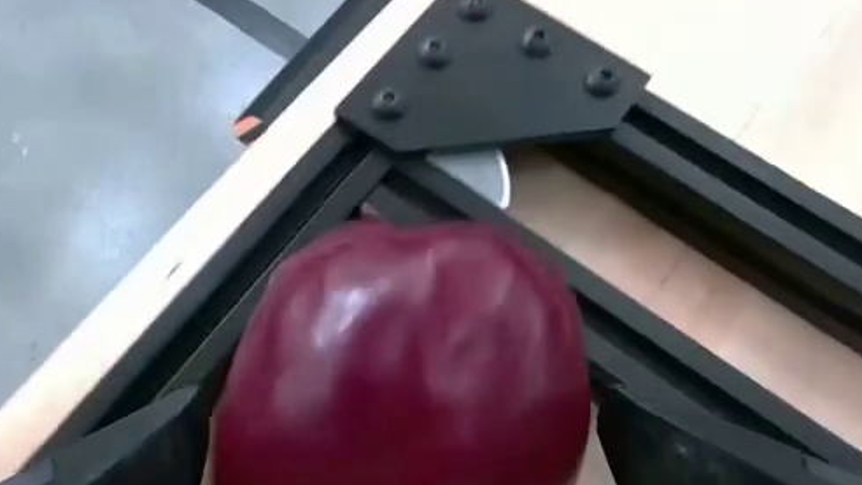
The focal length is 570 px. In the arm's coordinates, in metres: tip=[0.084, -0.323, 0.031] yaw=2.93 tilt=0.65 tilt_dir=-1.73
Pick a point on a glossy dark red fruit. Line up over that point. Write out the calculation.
Glossy dark red fruit: pixel (403, 417)
Spot straight below the gripper: (418, 409)
Gap right in the image ~ -0.003 m
Gap up in the image ~ -0.004 m
Image right, in the arm's axes = (cos(yaw), sin(yaw)) = (cos(2.93), sin(2.93)) = (-0.978, 0.210)
Image up, in the arm's axes = (-sin(yaw), cos(yaw)) = (-0.210, -0.978)
Move = gap right * image right + gap up * image up = -0.003 * (-0.978, 0.210) + (-0.004) * (-0.210, -0.978) = (0.004, 0.003) m
Goal = tip + move = (0.084, -0.323) + (0.004, 0.003) = (0.088, -0.320) m
Length of the move = sqrt(0.004**2 + 0.003**2) = 0.005 m
Lined up before moving (within 0.02 m)? 0.005 < 0.02, so yes
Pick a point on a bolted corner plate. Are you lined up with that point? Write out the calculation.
Bolted corner plate: pixel (494, 76)
Spot straight below the gripper: (418, 409)
Gap right in the image ~ 0.026 m
Gap up in the image ~ 0.100 m
Image right, in the arm's axes = (cos(yaw), sin(yaw)) = (cos(2.93), sin(2.93)) = (-0.978, 0.210)
Image up, in the arm's axes = (-sin(yaw), cos(yaw)) = (-0.210, -0.978)
Move = gap right * image right + gap up * image up = 0.026 * (-0.978, 0.210) + 0.100 * (-0.210, -0.978) = (-0.046, -0.092) m
Goal = tip + move = (0.084, -0.323) + (-0.046, -0.092) = (0.038, -0.415) m
Length of the move = sqrt((-0.046)**2 + (-0.092)**2) = 0.103 m
Lined up (within 0.02 m)? 0.103 >= 0.02, so no
